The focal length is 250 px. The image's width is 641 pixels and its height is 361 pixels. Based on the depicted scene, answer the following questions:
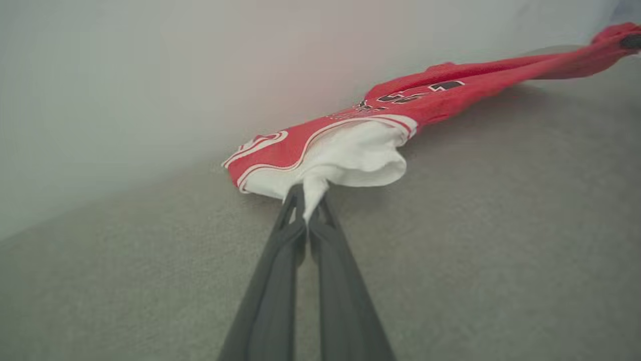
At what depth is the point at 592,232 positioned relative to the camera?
171 millimetres

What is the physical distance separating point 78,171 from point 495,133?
0.603 m

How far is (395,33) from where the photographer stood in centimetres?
44.0

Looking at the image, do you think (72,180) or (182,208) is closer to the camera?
(182,208)

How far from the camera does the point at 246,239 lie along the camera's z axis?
214 millimetres

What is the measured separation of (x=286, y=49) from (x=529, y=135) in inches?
13.78

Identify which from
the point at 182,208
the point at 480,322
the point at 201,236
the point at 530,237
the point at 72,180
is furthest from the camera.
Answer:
the point at 72,180

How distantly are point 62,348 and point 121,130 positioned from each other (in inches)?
12.68

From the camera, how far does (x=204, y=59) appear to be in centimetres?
36.5

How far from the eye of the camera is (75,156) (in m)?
0.374

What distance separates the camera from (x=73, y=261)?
0.754ft

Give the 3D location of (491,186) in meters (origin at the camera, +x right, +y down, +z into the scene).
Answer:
(0.154, 0.014, 0.219)

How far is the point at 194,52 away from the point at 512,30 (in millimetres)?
637

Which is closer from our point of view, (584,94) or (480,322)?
(480,322)

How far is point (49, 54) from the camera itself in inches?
11.77

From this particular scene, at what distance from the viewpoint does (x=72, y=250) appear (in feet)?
0.798

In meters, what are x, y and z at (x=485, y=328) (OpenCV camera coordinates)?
(0.096, 0.092, 0.139)
